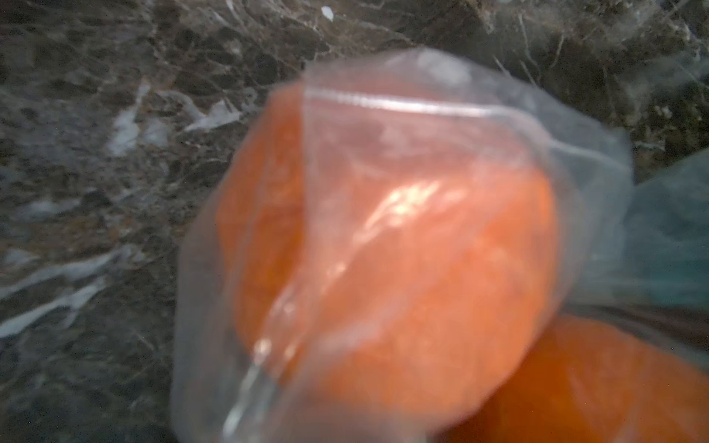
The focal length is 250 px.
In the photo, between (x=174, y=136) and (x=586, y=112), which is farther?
(x=586, y=112)

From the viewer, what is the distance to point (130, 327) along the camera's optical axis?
0.08 meters

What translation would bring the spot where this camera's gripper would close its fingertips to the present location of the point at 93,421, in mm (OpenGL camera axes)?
(-76, -8, 21)

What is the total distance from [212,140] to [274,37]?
0.05 metres

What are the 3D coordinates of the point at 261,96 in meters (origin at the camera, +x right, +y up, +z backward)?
(-0.036, 0.046, -0.104)

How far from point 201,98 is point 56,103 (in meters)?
0.04

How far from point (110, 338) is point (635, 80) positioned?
363 mm

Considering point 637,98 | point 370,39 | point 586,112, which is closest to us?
point 370,39

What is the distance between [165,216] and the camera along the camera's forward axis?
0.09 m

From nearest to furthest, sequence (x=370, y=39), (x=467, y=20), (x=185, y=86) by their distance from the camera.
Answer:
(x=185, y=86) < (x=370, y=39) < (x=467, y=20)

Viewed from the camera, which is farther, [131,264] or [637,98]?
[637,98]

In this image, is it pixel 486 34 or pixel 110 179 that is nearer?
pixel 110 179

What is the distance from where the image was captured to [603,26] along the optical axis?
0.655 feet

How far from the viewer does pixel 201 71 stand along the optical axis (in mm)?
98

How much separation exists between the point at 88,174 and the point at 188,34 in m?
0.06

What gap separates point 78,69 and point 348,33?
0.350ft

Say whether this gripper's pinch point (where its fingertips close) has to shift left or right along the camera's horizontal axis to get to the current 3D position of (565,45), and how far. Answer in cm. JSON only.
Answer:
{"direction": "right", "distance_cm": 15.7}

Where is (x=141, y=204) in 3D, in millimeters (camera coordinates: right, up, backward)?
(-71, 3, -86)

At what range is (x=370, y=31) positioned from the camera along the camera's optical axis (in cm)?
12.6

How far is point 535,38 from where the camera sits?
0.554 feet

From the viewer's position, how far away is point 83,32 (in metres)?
0.09

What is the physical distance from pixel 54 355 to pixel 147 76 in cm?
9.0

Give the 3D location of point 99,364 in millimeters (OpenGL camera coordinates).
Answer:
(-76, -43, -76)

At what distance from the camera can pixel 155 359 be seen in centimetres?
8.1

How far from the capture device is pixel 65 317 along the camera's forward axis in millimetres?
75

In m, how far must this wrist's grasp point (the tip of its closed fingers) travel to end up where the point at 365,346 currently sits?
0.01

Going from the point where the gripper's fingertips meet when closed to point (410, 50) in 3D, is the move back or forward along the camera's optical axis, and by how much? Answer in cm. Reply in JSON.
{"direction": "forward", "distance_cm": 3.9}
